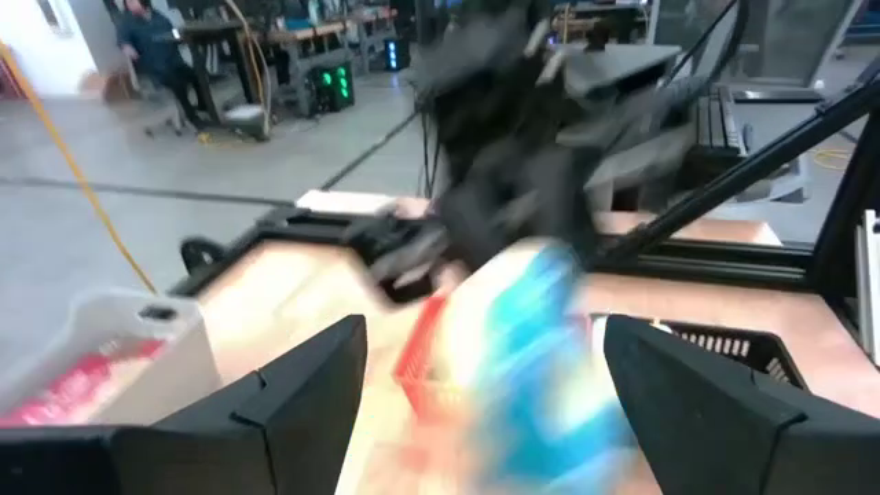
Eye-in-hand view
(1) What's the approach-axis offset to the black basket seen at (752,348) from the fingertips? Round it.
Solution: 23 centimeters
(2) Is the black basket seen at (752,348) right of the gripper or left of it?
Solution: right
